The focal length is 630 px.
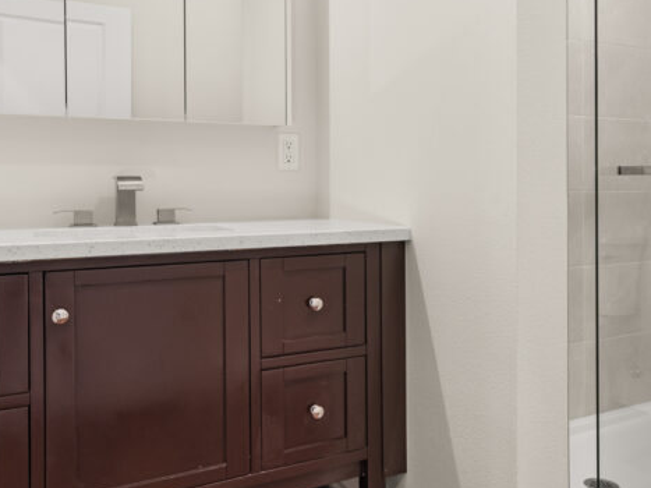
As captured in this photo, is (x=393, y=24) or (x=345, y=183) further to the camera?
(x=345, y=183)

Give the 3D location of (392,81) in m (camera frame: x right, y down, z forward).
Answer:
(0.17, -0.40, 1.50)

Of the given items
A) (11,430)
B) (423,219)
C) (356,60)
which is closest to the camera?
(11,430)

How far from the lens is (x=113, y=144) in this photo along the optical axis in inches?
69.0

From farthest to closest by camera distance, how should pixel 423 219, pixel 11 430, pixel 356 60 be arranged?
pixel 356 60 → pixel 423 219 → pixel 11 430

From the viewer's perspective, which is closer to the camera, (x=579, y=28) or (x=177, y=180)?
(x=579, y=28)

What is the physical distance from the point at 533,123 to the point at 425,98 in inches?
12.2

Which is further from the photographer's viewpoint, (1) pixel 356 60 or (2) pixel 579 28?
(1) pixel 356 60

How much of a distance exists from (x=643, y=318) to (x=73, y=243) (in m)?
1.28

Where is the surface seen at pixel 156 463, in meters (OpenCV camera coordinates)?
(-0.32, 0.42, 1.30)

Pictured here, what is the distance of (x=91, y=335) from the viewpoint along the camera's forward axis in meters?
1.22

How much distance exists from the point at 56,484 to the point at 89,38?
107 centimetres

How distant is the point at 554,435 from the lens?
1.22 meters

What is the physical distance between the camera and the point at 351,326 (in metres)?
1.45

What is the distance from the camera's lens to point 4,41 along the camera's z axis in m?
1.57

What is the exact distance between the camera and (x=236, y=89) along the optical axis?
182cm

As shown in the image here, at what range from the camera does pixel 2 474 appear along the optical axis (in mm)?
1193

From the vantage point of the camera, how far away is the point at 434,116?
53.0 inches

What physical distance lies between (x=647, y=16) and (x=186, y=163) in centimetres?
128

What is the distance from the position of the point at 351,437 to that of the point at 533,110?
0.83m

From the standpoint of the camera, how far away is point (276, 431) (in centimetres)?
140

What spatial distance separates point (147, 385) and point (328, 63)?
110 cm

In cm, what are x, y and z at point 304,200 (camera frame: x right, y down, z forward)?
(-6, -15, 199)
